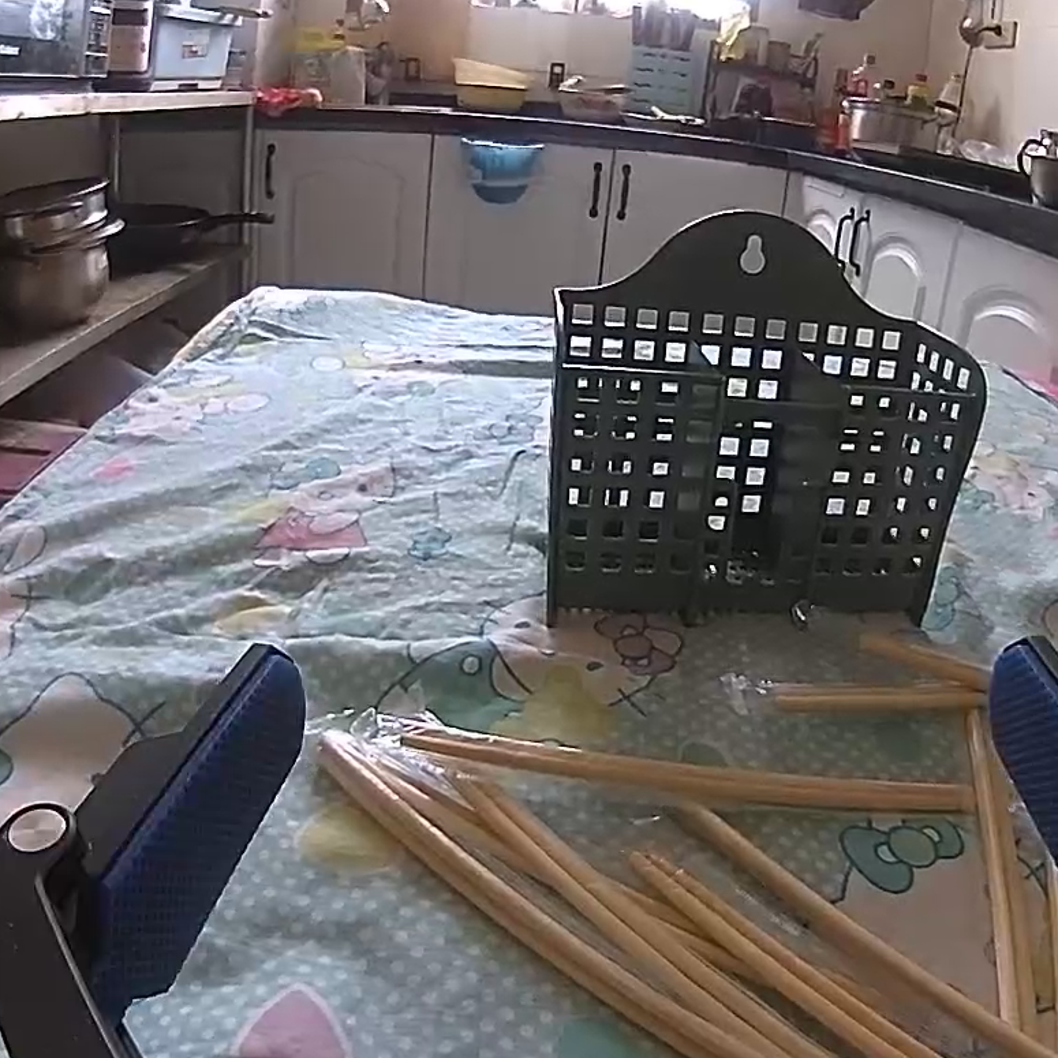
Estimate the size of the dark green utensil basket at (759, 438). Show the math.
Real span ≈ 17.4 cm
Edge pixels: (765, 610), (769, 216)
Apparent span = √((769 − 765)² + (610 − 216)²) = 394 px
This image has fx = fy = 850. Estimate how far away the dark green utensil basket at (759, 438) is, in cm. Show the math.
Distance = focal length × real span ÷ apparent span = 850 × 17.4 ÷ 394 = 37.5 cm
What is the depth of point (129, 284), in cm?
130.7
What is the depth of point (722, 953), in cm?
19.0
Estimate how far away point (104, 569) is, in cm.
31.2
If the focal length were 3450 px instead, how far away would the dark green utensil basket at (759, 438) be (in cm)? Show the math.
Distance = focal length × real span ÷ apparent span = 3450 × 17.4 ÷ 394 = 152.4 cm
